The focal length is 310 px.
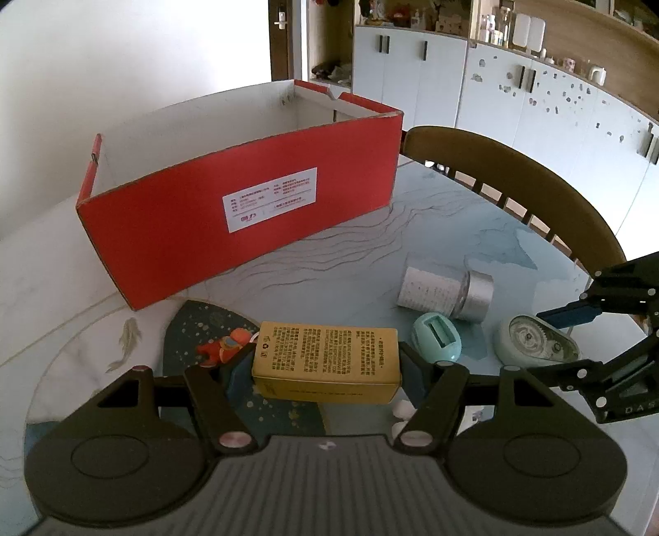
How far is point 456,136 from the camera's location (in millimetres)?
450

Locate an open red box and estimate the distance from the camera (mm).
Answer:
(239, 215), 224 mm

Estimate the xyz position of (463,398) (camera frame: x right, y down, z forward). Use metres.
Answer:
(0.042, 0.037, 0.082)

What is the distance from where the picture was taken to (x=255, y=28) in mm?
872

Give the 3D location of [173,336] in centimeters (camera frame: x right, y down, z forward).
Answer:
(-11.3, 4.5, 20.9)

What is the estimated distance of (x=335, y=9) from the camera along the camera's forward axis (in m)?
2.007

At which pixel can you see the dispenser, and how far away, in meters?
(536, 342), 0.179 meters

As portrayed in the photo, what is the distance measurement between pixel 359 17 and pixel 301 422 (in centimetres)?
256.8

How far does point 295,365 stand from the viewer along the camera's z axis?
0.441 ft

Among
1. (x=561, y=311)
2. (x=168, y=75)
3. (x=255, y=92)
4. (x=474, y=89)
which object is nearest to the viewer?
(x=561, y=311)

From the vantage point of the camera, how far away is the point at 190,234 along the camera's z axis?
0.209 m

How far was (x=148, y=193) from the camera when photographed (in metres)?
0.168

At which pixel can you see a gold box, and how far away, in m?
(330, 359), 0.136 m

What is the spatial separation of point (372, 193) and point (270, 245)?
112 millimetres

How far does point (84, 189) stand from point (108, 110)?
942 mm

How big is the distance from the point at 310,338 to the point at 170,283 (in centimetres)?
14.6

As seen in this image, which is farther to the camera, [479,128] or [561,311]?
[479,128]

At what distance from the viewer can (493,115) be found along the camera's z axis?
4.653 ft

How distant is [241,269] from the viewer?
256 millimetres

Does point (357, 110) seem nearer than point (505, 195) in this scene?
Yes

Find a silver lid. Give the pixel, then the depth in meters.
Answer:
(476, 297), 0.197 meters

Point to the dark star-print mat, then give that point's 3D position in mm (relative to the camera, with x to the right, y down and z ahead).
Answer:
[194, 330], at (-96, 41, 213)
